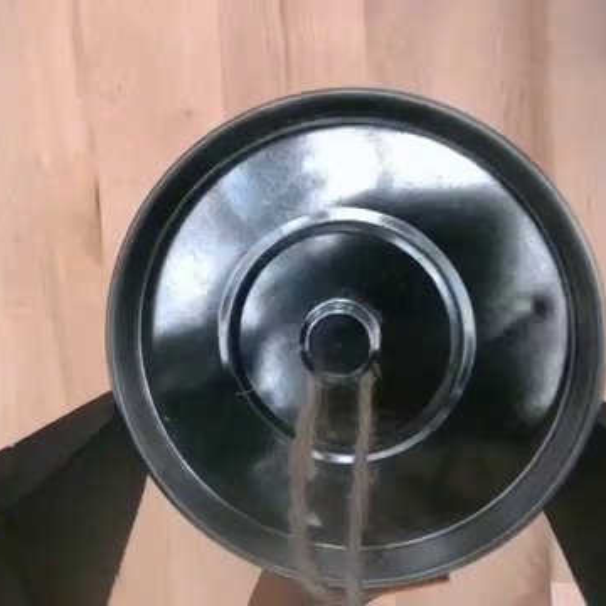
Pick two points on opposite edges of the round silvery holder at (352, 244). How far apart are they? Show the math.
True span ≈ 7.3 cm
Opposite edges: (110, 298), (602, 373)
Apparent span = √((602 − 110)² + (373 − 298)²) = 498 px
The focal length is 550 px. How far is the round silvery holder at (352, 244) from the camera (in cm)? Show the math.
Distance = focal length × true span / apparent span = 550 × 7.3 / 498 = 8.1 cm
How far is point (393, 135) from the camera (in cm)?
7.9
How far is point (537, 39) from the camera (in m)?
0.155
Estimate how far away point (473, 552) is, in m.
0.078
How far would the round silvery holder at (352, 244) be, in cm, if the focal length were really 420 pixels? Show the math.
Distance = focal length × true span / apparent span = 420 × 7.3 / 498 = 6.2 cm
